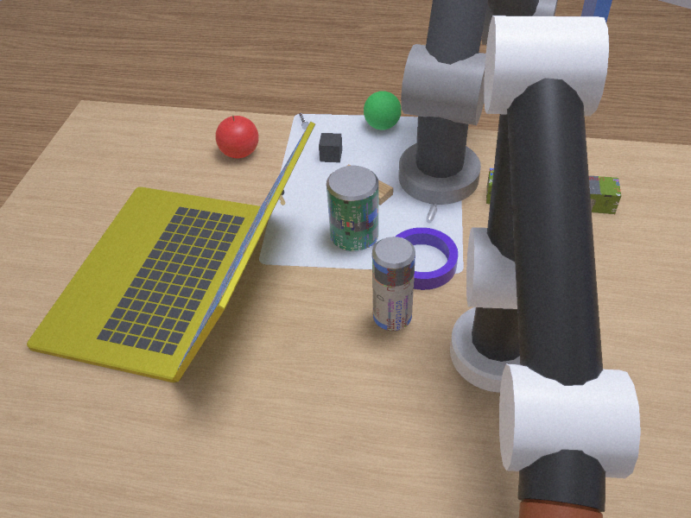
Quick one: depth of the can near (393, 282)? Answer in a sentence. I'd estimate 833 mm.
Order the ball near (382, 110) and the spot at (466, 23) by distance to the camera: which is closest? Tell me briefly. the spot at (466, 23)
From the can near (393, 282), how far is the laptop near (157, 281)? Tell me briefly. 356 mm or so.
